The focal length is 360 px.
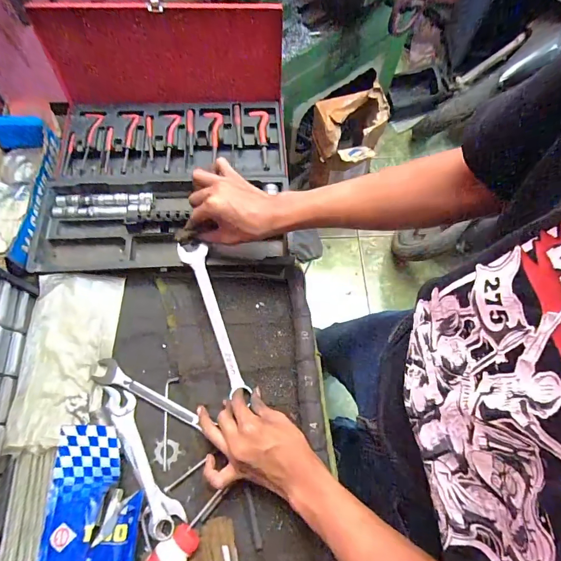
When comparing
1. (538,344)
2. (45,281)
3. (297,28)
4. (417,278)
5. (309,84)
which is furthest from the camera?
(417,278)

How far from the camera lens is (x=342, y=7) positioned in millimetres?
1030

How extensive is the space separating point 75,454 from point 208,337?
20.9cm

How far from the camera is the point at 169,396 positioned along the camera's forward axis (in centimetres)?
48.2

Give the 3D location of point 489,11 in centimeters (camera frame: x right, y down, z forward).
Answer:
(86.8, -111.4, 149.3)

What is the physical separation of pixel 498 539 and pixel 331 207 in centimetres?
33.3

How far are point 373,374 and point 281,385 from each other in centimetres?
14.3

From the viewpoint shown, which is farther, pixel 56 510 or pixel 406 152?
pixel 406 152

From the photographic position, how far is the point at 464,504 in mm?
269

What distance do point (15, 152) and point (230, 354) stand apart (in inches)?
19.51

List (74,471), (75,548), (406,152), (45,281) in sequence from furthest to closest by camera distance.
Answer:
(406,152) → (45,281) → (74,471) → (75,548)

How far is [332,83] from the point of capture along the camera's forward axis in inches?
47.26

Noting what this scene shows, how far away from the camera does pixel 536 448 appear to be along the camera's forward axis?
197 mm

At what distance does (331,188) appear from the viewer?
1.435ft

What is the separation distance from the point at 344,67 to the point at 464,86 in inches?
22.00

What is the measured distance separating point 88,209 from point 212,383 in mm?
335

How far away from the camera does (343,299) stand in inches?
53.12

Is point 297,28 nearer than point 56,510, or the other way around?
point 56,510

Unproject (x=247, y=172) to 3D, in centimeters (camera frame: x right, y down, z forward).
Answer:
(-5.5, -17.9, 59.5)

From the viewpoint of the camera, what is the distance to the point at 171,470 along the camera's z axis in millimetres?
454

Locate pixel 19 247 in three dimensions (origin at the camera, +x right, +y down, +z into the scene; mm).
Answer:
(-368, -47, 508)

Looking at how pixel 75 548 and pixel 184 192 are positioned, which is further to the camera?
pixel 184 192

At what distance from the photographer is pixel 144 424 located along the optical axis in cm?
47.0
